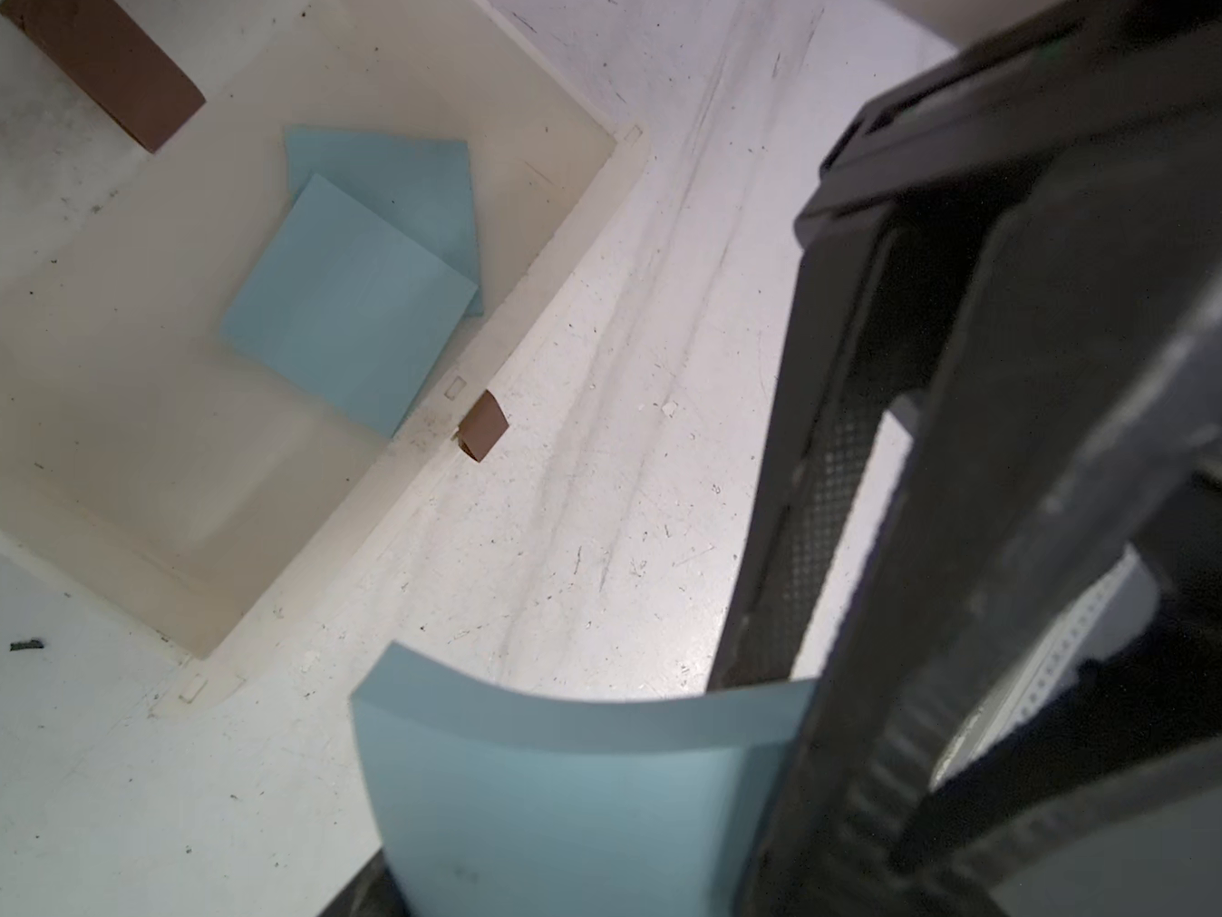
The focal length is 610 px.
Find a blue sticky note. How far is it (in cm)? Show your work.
Location: (348, 307)
Edge pixels: (300, 386), (399, 231)
Size in pixels = √((399 - 300)² + (386 - 231)²) = 184 px
Real size ≈ 7.7 cm
Distance from the camera = focal length · real size / size in pixels = 610 · 7.7 / 184 = 25.5 cm
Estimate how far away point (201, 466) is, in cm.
24.5
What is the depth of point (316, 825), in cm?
26.4
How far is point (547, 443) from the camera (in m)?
0.30
